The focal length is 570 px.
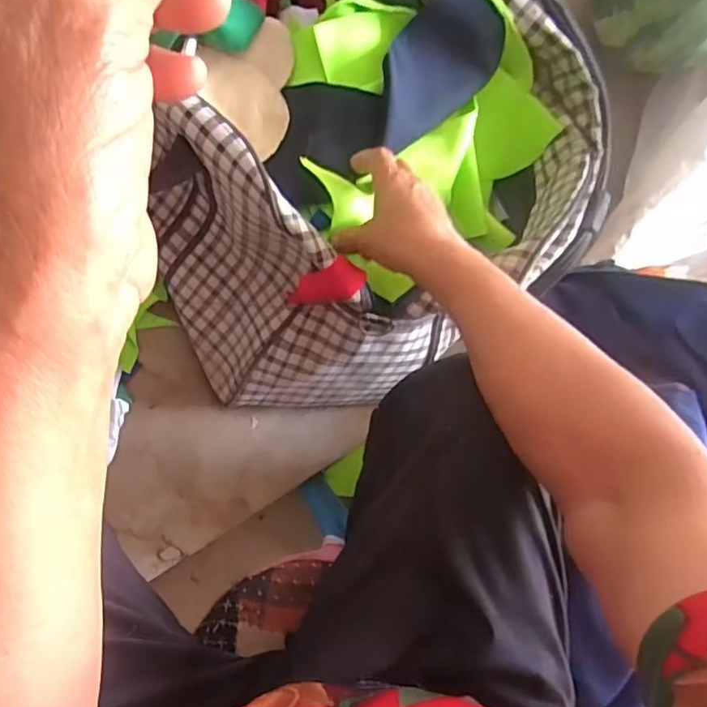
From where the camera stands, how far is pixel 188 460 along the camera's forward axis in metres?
0.628

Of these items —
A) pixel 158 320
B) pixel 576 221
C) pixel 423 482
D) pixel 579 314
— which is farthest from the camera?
pixel 579 314

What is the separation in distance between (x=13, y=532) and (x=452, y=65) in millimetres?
559

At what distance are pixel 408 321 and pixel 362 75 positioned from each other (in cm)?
21.6

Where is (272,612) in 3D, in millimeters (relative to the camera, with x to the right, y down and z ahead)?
(-72, 230, 468)

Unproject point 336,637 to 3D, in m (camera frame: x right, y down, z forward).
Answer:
(-0.012, 0.197, 0.370)

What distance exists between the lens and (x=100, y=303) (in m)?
0.144

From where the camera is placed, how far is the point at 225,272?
0.593 metres

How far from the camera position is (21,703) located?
0.477 feet

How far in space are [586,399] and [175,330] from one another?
16.83 inches

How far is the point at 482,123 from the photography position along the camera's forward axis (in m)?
0.632

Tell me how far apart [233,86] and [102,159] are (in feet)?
1.578

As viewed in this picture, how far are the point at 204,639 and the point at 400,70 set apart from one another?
0.519 meters

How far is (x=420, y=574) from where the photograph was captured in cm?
38.1

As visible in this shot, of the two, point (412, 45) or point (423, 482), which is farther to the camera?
point (412, 45)

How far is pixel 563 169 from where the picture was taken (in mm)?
609

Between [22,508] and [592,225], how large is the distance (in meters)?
0.536

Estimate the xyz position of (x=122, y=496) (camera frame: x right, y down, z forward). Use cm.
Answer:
(-26.3, 16.1, 59.0)

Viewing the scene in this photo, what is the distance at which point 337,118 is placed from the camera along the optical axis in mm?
559

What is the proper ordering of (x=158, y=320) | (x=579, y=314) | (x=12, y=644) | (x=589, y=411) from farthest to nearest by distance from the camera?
(x=579, y=314) > (x=158, y=320) > (x=589, y=411) > (x=12, y=644)

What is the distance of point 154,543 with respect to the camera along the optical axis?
605 mm

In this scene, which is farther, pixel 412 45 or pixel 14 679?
pixel 412 45

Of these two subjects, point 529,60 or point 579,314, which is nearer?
point 529,60
